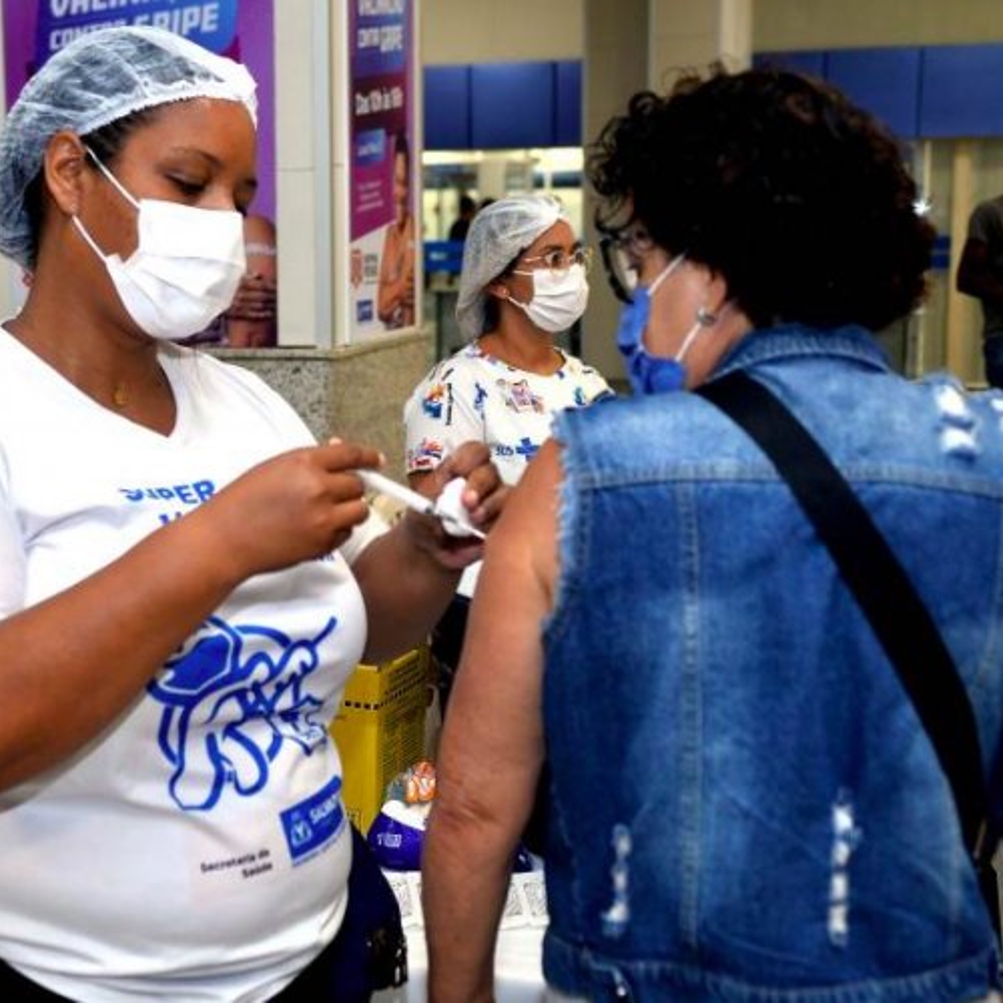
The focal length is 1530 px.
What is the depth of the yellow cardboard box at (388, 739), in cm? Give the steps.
Endpoints: (380, 664), (367, 831)
Real span ≈ 25.9 cm
Span in pixels = √((380 - 367)² + (831 - 664)²) = 168 px
Distance from the camera = focal length × real span / span in pixels = 1530 × 25.9 / 168 = 235.9 cm
